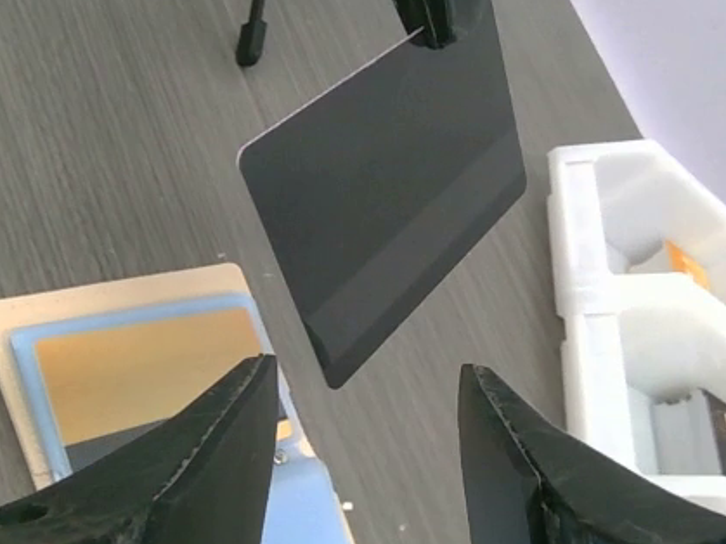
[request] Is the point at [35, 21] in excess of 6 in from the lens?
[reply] yes
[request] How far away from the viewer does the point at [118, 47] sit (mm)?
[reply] The point at [118, 47] sits about 330 mm away.
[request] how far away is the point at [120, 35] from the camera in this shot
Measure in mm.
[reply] I'd estimate 333 mm.
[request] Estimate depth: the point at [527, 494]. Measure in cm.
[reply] Estimated at 7.9 cm.
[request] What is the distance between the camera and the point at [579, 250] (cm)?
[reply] It's roughly 44.4 cm from the lens.
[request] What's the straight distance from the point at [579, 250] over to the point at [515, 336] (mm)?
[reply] ~67 mm
